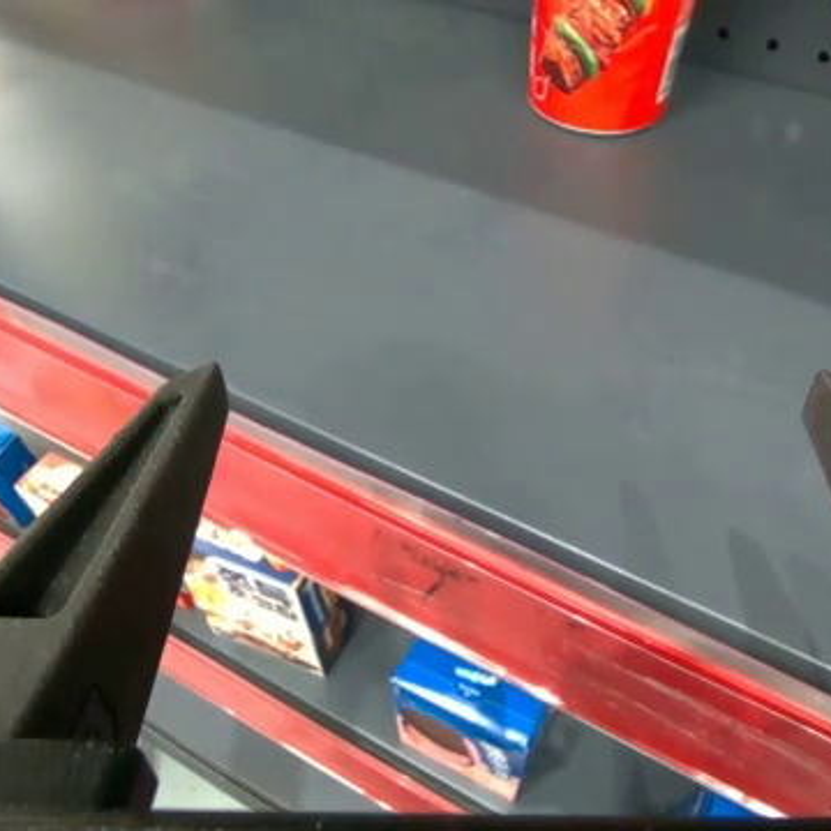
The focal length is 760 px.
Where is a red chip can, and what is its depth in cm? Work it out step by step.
Pixel: (605, 42)
Opposite edges: (529, 66), (675, 66)
Size in pixels = 675 - 529 = 146 px
True size ≈ 6.8 cm
Distance from the camera = focal length · true size / size in pixels = 760 · 6.8 / 146 = 35.4 cm
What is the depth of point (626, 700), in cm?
22.5
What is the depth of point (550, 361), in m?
0.27
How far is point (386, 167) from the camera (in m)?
0.34
